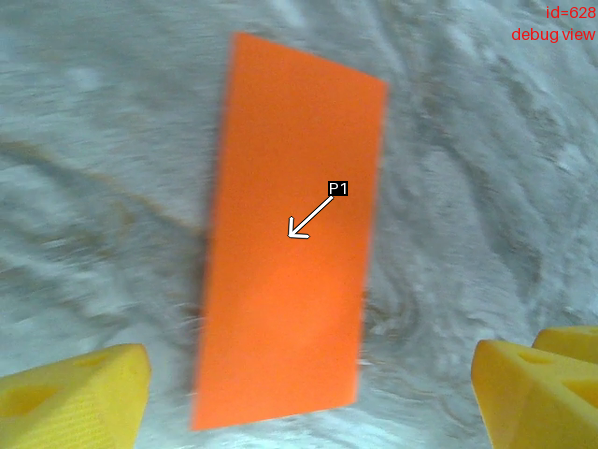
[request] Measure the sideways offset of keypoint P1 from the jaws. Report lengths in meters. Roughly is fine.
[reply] left: 0.01 meters
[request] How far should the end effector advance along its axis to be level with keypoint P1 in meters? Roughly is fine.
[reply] 0.11 meters
